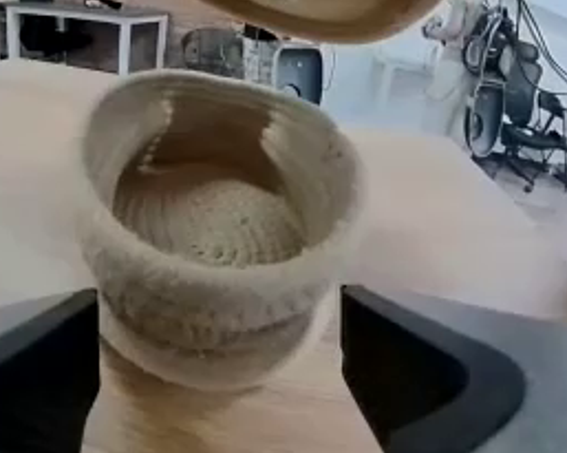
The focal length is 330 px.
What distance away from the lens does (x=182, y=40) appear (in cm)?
260.6

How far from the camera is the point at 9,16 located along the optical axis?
1760 mm

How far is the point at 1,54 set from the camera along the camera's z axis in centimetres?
253.6

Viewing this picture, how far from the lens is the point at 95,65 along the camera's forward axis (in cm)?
269.1

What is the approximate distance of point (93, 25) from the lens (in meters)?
2.44

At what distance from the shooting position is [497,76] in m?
2.03

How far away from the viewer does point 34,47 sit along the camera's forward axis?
2.24m
